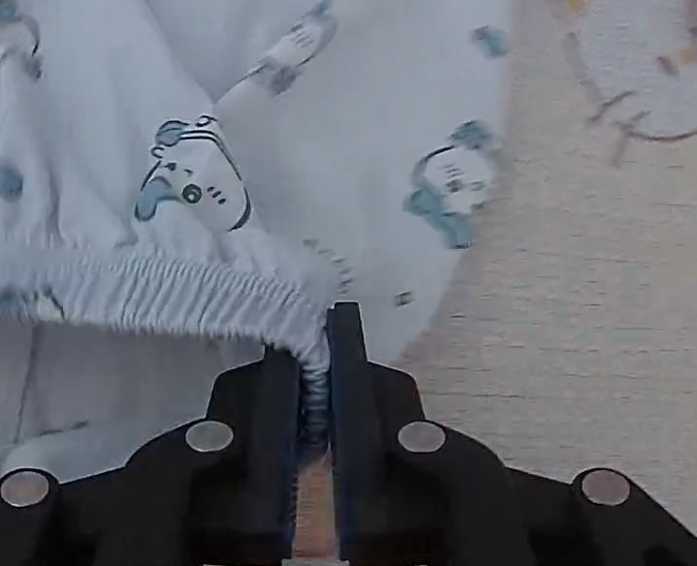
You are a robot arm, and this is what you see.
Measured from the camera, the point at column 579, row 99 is 24.9 centimetres away.
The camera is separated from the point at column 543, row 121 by 24.3 centimetres.
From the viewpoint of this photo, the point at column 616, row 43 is 25.8 centimetres away.
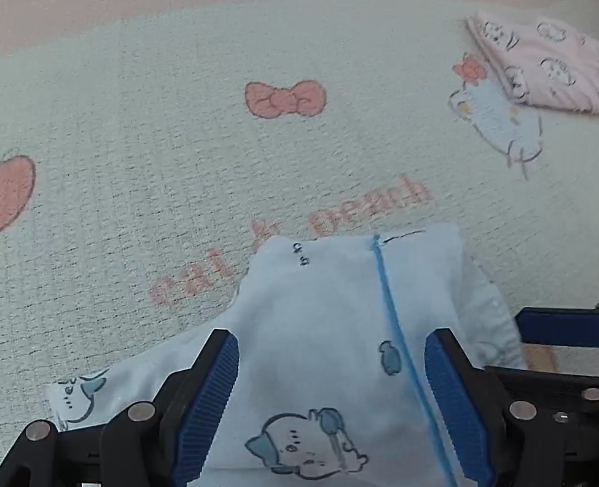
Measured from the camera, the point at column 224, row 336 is 11.4 centimetres away.
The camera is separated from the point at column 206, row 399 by 8.9 centimetres.
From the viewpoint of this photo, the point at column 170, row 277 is 17.9 centimetres away.
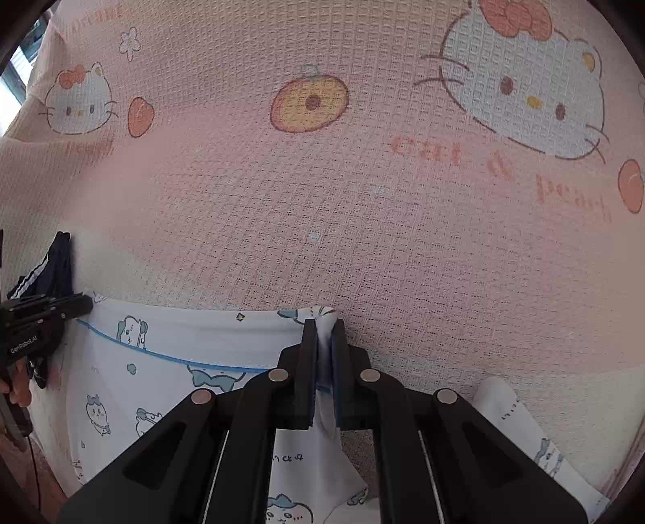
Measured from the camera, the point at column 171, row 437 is 4.8 centimetres away.
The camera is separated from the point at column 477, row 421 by 5.0 centimetres.
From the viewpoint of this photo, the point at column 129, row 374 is 13.3 centimetres away.
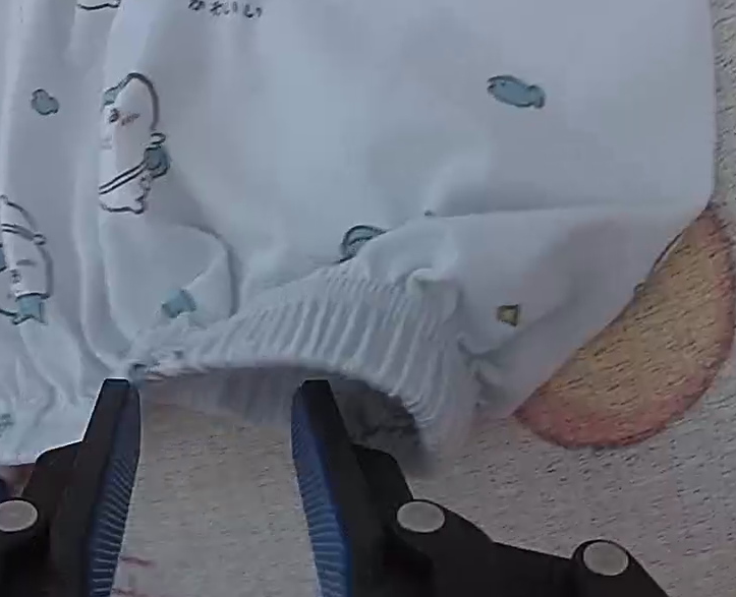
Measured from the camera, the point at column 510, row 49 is 13.2 centimetres away.
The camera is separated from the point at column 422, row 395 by 12.0 centimetres.
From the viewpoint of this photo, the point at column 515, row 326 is 13.3 centimetres away.
